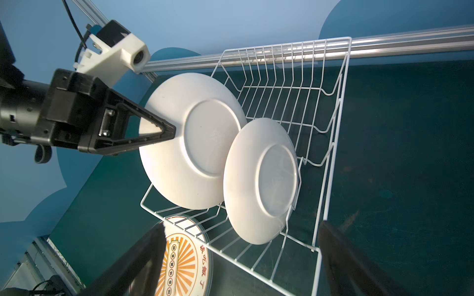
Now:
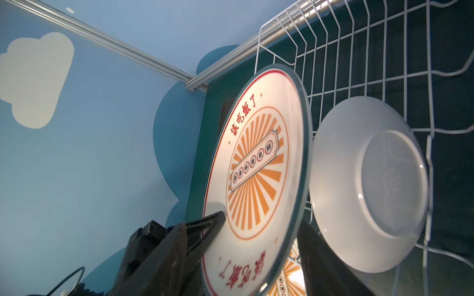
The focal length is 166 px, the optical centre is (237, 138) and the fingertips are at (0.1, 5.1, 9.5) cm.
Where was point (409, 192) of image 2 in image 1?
[285, 190]
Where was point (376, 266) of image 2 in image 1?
[253, 238]
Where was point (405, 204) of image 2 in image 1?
[281, 198]
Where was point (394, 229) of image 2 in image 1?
[270, 209]
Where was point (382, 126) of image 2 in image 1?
[280, 141]
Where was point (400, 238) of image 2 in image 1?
[272, 219]
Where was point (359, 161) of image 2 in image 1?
[261, 157]
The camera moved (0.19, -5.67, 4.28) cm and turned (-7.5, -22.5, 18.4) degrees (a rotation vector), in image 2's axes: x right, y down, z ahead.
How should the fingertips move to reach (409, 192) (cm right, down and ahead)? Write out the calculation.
Match in image 1: (285, 190)
Lens distortion: small
Without the rotation = (285, 190) rotated by (7.5, 22.5, -18.4) degrees = (381, 143)
Parallax in y = 143 - 192 = -49 px
Pixels from centre = 143 - 138 = 5 px
Depth = (focal length · move down - pixels from centre · move ahead) / parallax = (166 · (-5.67) - 5 · 4.28) / (-49) = (-941.22 - 21.4) / (-49) = -962.62 / (-49) = 19.6 cm
Right of the camera ≈ 20.4 cm
Down from the camera ≈ 6.0 cm
Offset = (right, down, depth) - fingertips = (20.4, 6.0, 19.6) - (0.1, 5.1, 9.5) = (20.3, 0.9, 10.1) cm
Would the fingertips close on that exact spot? no
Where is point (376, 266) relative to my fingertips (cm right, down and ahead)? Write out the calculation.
Match in image 1: (253, 238)
Lens distortion: small
Without the rotation = (253, 238) rotated by (7.5, 22.5, -18.4) degrees = (353, 202)
Parallax in y = 202 - 266 = -64 px
Pixels from centre = 202 - 138 = 64 px
Depth = (focal length · move down - pixels from centre · move ahead) / parallax = (166 · (-5.67) - 64 · 4.28) / (-64) = (-941.22 - 273.92) / (-64) = -1215.14 / (-64) = 19.0 cm
Right of the camera ≈ 15.9 cm
Down from the camera ≈ 13.7 cm
Offset = (right, down, depth) - fingertips = (15.9, 13.7, 19.0) - (0.1, 5.1, 9.5) = (15.8, 8.6, 9.5) cm
Would the fingertips close on that exact spot? no
